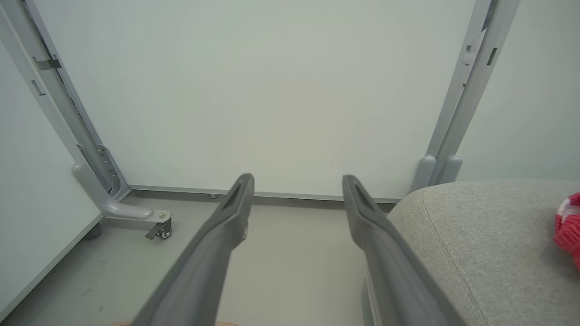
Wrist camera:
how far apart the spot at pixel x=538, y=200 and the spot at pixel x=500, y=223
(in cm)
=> 7.8 centimeters
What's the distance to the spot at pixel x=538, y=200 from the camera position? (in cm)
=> 27.1 centimeters
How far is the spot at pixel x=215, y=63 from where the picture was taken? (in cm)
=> 51.0 centimeters
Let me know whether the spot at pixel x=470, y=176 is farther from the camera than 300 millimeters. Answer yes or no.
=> yes
